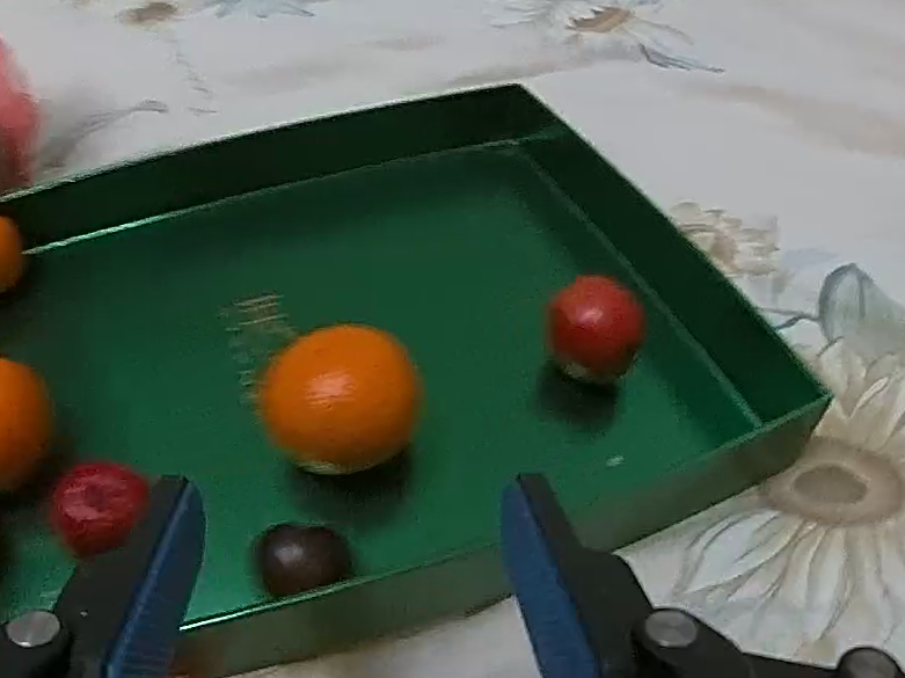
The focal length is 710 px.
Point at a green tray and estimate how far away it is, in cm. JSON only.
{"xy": [439, 220], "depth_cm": 30.5}
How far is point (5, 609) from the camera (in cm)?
18.0
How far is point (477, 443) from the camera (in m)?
0.219
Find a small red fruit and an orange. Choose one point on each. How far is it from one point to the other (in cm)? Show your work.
Small red fruit: at (593, 319), depth ~ 21.2 cm
Orange: at (336, 398), depth ~ 19.1 cm
Gap across the image ~ 8.2 cm
Depth gap = 21.2 - 19.1 = 2.1 cm
Distance = sqrt(gap across the image**2 + depth gap**2) = sqrt(8.2**2 + 2.1**2) = 8.5 cm
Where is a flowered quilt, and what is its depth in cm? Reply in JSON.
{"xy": [162, 0], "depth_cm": 51.4}
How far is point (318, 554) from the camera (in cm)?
16.8
